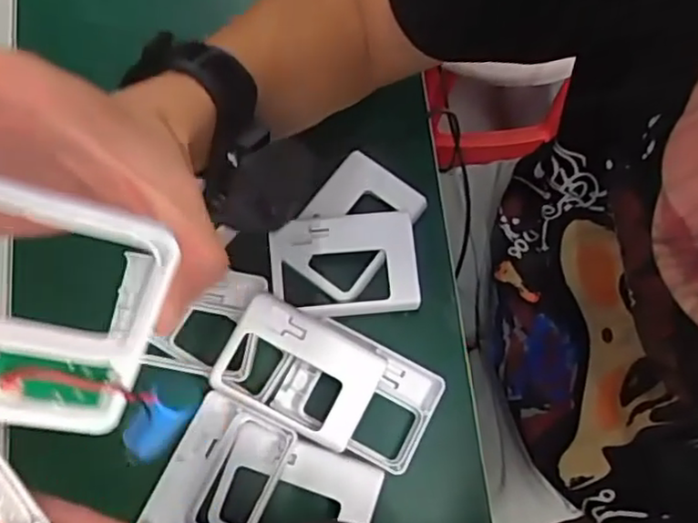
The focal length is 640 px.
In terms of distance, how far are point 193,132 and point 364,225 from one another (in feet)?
0.559

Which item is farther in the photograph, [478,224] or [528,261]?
[478,224]

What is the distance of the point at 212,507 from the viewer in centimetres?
38.9

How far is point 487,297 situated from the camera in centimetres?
57.2

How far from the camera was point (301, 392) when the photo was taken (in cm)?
41.6

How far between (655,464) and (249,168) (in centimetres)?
26.0

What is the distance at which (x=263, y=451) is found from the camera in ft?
1.302

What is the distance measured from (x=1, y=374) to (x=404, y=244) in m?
0.285

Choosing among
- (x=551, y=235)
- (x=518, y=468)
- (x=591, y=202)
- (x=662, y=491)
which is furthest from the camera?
(x=518, y=468)

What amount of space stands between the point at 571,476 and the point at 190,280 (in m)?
0.314

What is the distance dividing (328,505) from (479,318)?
0.902 feet

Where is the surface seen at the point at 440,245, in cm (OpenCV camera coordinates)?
(6.5, -1.1, 45.6)

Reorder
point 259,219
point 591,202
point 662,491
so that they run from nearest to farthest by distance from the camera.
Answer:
point 259,219 → point 662,491 → point 591,202

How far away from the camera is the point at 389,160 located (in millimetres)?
448

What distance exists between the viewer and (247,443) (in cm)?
39.9

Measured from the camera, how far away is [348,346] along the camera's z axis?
0.398 metres

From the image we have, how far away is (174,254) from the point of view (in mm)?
165

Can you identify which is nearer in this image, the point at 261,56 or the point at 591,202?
the point at 261,56

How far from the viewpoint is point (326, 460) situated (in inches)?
15.52

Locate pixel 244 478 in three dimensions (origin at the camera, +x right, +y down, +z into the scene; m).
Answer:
(-0.064, 0.133, 0.393)

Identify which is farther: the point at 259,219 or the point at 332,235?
the point at 332,235

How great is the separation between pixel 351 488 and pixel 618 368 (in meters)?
0.196

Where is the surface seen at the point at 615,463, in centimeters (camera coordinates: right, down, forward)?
(15.9, 12.0, 38.3)
